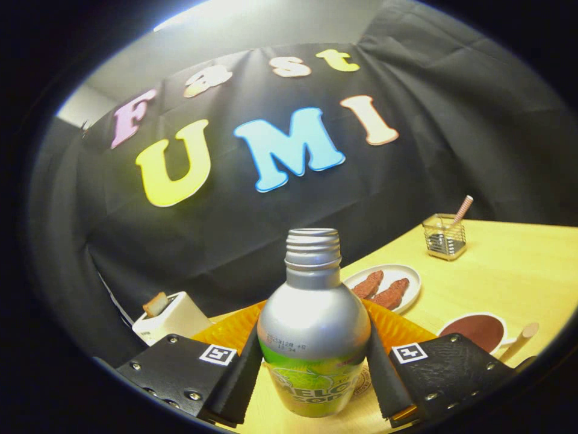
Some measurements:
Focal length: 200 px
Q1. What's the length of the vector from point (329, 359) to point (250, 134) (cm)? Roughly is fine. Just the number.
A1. 72

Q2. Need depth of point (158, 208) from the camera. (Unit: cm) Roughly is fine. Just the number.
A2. 59

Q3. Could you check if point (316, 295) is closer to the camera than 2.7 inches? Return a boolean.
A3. false

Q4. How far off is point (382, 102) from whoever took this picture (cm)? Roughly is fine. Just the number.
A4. 70

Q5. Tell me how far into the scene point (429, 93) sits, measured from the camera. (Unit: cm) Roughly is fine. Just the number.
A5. 53

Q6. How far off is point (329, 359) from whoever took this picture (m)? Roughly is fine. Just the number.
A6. 0.07

